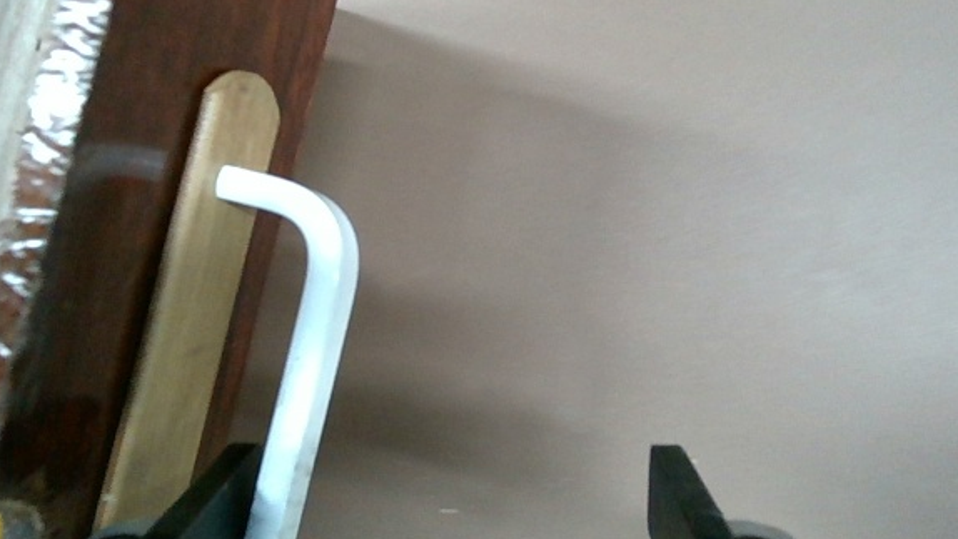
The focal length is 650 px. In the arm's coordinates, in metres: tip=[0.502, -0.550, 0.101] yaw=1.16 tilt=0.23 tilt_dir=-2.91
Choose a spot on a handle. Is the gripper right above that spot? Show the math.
Handle: at (311, 376)
Spot straight below the gripper: (513, 405)
Error right in the image ≈ -0.021 m
Error up in the image ≈ 0.030 m
Image right, in the arm's axes = (cos(yaw), sin(yaw)) = (cos(1.16), sin(1.16)) = (0.399, 0.917)
Image up, in the arm's axes = (-sin(yaw), cos(yaw)) = (-0.917, 0.399)
Move = error right × image right + error up × image up = -0.021 × (0.399, 0.917) + 0.030 × (-0.917, 0.399) = (-0.036, -0.007) m
Target = tip + move = (0.502, -0.550) + (-0.036, -0.007) = (0.466, -0.557) m
Length of the move = √((-0.036)² + (-0.007)²) = 0.037 m
Lined up (within 0.02 m)? 0.037 ≥ 0.02, so no
